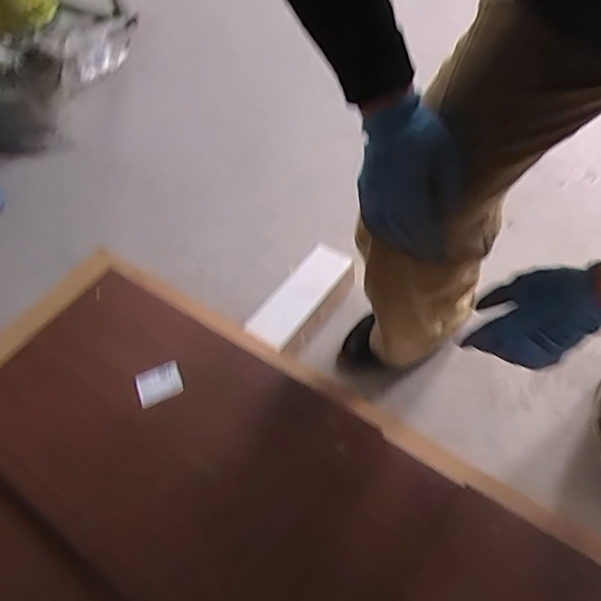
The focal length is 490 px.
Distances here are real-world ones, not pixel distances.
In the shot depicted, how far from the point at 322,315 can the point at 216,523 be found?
417 millimetres

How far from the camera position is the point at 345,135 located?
140.6 cm

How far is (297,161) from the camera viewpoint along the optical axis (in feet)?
4.490

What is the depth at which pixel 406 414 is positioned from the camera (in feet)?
2.717

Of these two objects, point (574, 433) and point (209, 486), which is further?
point (574, 433)

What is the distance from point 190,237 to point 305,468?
656mm

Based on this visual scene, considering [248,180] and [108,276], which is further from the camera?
[248,180]

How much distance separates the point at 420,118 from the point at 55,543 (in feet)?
2.123

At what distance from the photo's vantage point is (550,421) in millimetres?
810

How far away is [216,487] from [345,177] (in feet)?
3.168

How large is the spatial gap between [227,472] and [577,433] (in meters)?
0.566

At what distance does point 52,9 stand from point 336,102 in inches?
52.06

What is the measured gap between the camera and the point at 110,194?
4.301ft

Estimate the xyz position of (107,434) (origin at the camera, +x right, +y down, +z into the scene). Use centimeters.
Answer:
(-24.0, 16.7, 60.7)

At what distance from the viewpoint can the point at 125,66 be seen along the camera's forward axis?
1735 mm

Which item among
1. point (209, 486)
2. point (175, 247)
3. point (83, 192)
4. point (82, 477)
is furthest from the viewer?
point (83, 192)

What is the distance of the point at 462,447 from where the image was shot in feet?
2.640

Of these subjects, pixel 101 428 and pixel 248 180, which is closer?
pixel 101 428

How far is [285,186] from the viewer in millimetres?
1363

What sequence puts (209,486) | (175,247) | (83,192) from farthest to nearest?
(83,192), (175,247), (209,486)

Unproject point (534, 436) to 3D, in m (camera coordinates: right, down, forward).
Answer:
(0.384, 0.223, 0.802)

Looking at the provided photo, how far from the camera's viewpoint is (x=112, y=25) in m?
1.827

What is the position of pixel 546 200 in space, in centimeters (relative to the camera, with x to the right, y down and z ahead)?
(59.8, -24.2, 118.5)
